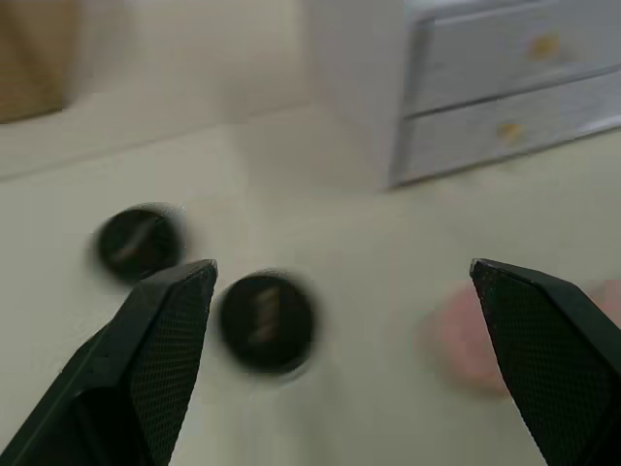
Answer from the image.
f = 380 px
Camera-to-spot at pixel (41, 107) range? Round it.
Around 34 cm
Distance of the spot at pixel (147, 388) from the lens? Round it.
Around 6 cm
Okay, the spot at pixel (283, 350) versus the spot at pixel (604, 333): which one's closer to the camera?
The spot at pixel (604, 333)
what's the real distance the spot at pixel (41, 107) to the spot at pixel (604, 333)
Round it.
Around 41 cm
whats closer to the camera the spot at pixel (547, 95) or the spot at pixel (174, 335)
The spot at pixel (174, 335)
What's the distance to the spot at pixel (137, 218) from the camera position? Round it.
Around 23 cm
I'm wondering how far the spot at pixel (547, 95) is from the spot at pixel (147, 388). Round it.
Around 28 cm
